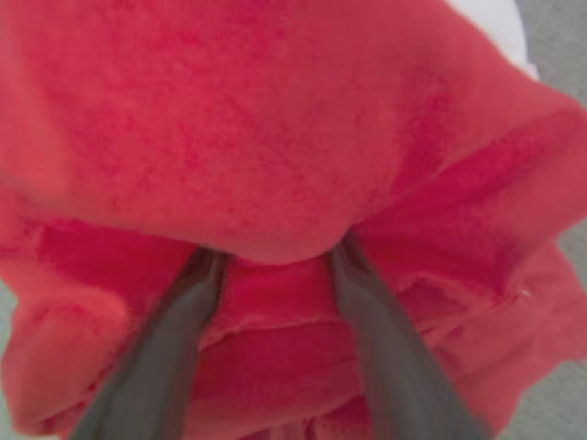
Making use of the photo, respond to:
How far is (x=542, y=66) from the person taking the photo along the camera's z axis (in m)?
0.091

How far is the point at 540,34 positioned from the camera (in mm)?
90

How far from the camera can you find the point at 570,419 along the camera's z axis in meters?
0.104

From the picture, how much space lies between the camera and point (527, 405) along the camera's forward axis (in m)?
0.104

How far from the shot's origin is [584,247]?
96 mm

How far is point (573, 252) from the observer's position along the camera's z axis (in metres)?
0.096

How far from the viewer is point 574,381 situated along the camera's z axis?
10.2 cm
